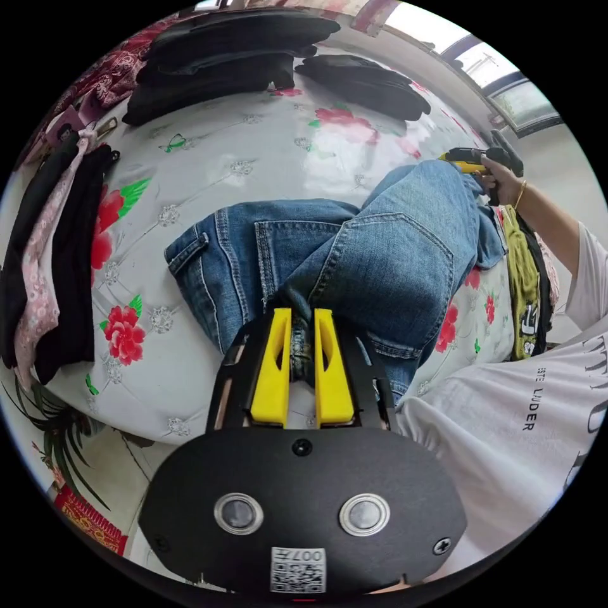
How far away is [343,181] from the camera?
238 mm

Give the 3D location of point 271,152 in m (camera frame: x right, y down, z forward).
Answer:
(-0.053, -0.243, 0.211)

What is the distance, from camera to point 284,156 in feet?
0.710

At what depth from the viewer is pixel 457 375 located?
0.967 ft

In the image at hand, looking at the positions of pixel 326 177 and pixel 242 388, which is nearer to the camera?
pixel 242 388

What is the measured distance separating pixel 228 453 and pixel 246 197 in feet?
0.847

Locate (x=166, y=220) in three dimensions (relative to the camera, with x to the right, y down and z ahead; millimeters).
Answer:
(-187, -119, 177)

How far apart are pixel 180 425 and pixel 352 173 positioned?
0.464 meters

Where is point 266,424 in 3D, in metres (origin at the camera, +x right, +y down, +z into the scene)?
(-0.015, 0.045, 0.060)

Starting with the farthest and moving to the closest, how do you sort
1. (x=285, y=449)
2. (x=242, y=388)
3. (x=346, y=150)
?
(x=346, y=150), (x=242, y=388), (x=285, y=449)

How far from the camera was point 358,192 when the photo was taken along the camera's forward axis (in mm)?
244

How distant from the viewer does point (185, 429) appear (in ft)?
0.581

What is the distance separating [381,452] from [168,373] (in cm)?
24.2

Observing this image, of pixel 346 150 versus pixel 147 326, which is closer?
pixel 147 326

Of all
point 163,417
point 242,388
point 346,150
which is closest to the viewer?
point 242,388

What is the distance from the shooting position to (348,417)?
0.061 meters

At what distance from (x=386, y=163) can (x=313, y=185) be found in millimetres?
189

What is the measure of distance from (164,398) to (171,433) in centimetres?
6.0

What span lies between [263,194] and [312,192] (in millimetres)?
70

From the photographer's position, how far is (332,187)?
0.233 m

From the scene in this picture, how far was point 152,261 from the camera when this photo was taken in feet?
0.571

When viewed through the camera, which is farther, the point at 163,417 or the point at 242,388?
the point at 163,417

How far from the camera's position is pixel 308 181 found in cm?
22.4
